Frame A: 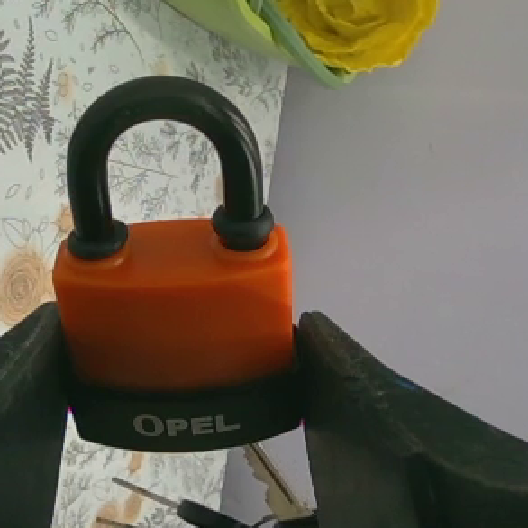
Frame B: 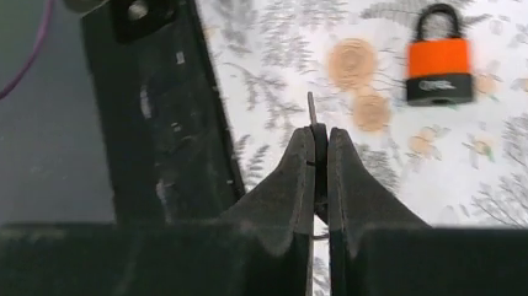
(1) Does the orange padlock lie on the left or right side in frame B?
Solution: right
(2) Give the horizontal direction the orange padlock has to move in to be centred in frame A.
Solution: right
